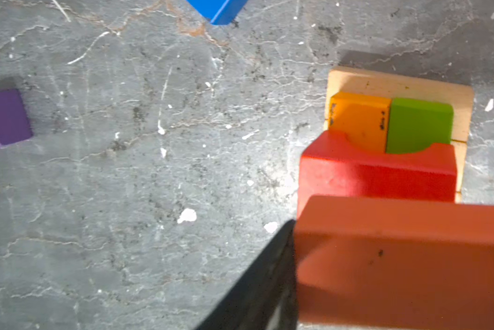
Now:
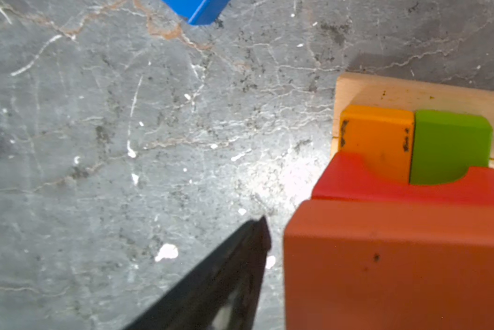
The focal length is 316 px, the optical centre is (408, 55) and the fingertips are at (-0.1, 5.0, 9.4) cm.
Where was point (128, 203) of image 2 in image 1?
[157, 172]
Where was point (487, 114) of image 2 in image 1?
[453, 102]
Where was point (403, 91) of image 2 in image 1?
[383, 82]
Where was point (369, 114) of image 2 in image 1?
[353, 99]
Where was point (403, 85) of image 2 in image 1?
[384, 77]
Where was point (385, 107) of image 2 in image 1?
[368, 94]
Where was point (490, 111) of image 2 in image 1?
[455, 100]
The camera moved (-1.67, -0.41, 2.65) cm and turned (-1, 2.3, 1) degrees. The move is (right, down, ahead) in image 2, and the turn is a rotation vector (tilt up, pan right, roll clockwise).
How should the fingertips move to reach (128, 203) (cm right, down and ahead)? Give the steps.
In image 1: (157, 172)
Lens distortion: small
With the camera's turn undone = (157, 172) rotated by (1, -2.3, -1) degrees = (139, 174)
Parallax in y = 174 - 203 = -29 px
Pixels from centre = 174 - 55 = 119 px
Depth = (focal length × move down - pixels from centre × move ahead) / parallax = (316 × (-0.41) - 119 × 2.65) / (-29) = (-129.56 - 315.35) / (-29) = -444.91 / (-29) = 15.3 cm
Right of the camera ≈ -13.5 cm
Down from the camera ≈ 6.7 cm
Offset = (right, down, depth) - fingertips = (-13.5, 6.7, 15.3) - (-0.1, 5.0, 9.4) = (-13.4, 1.7, 5.9) cm
Between the fingers? no
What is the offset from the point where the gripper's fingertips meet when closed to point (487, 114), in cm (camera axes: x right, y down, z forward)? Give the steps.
In image 1: (453, 102)
Lens distortion: small
With the camera's turn undone = (453, 102) rotated by (1, -2.3, -1) degrees = (441, 95)
Parallax in x = 441 - 487 = -46 px
Pixels from centre = 441 - 408 = 33 px
Depth = (focal length × move right - pixels from centre × move ahead) / parallax = (316 × (-1.67) - 33 × 2.65) / (-46) = (-527.72 - 87.45) / (-46) = -615.17 / (-46) = 13.4 cm
Right of the camera ≈ 3.4 cm
Down from the camera ≈ 2.3 cm
Offset = (right, down, depth) - fingertips = (3.4, 2.3, 13.4) - (-0.1, 5.0, 9.4) = (3.5, -2.7, 4.0) cm
Between the fingers? no
